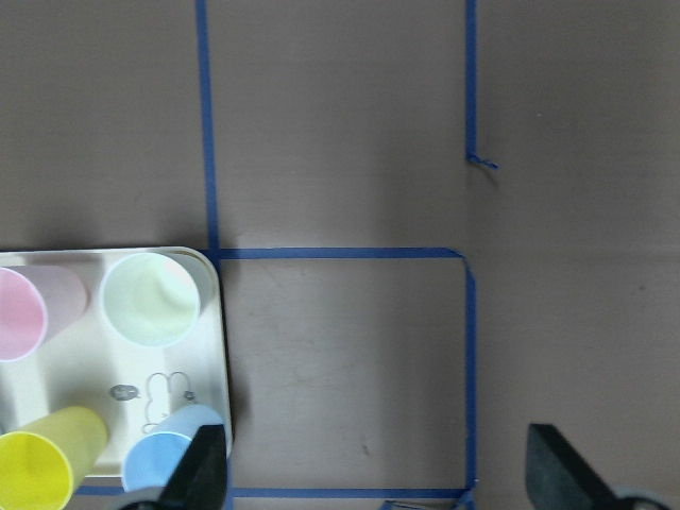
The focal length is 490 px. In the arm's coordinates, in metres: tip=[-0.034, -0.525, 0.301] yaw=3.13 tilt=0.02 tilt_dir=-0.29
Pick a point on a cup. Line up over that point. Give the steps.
Cup: at (44, 298)
Spot straight below the gripper: (363, 285)
Gap right in the picture ~ -0.251 m
Gap up in the picture ~ 0.005 m, ignoring height (the point only appears below the landing spot because of the viewpoint)
Picture right, in the arm's axes = (cos(yaw), sin(yaw)) = (cos(3.13), sin(3.13)) = (-1.000, 0.012)
Picture up, in the arm's axes = (-sin(yaw), cos(yaw)) = (-0.012, -1.000)
Move = gap right * picture right + gap up * picture up = -0.251 * (-1.000, 0.012) + 0.005 * (-0.012, -1.000) = (0.251, -0.008) m
Target = tip + move = (-0.034, -0.525) + (0.251, -0.008) = (0.217, -0.533) m
Length of the move = sqrt(0.251**2 + (-0.008)**2) = 0.251 m
Already lined up (within 0.02 m)? 0.251 >= 0.02, so no
